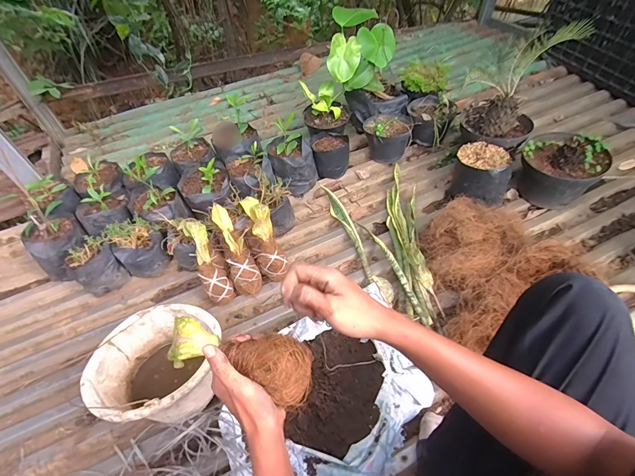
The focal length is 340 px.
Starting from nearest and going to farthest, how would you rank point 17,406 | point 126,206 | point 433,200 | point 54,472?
point 54,472 → point 17,406 → point 126,206 → point 433,200

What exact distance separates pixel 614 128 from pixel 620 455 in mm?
1446

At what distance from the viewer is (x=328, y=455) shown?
62.6cm

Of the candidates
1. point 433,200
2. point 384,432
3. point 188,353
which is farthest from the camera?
point 433,200

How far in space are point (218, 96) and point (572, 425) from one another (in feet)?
5.581

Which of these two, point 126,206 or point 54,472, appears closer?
point 54,472

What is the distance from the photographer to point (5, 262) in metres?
1.073

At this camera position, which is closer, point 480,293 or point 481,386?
point 481,386

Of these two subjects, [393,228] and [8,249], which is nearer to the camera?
[393,228]

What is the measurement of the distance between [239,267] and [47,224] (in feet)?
1.851

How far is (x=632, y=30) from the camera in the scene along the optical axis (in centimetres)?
142.4

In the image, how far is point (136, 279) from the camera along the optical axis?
3.274 ft

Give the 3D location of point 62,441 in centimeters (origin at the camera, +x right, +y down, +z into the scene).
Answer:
(-54.7, 43.8, 72.1)

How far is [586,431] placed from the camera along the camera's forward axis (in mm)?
317

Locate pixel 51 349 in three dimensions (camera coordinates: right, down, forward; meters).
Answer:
(-0.687, 0.288, 0.868)

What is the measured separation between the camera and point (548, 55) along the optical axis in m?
1.592

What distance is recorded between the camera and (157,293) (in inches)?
37.14

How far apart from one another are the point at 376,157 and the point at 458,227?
0.465m

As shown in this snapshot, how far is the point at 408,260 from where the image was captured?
0.897 meters

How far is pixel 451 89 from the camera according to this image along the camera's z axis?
151.0cm

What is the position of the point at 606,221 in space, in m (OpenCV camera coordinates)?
(0.841, -0.049, 0.977)

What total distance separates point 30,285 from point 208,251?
61.4 cm

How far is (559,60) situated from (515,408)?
182.7 cm
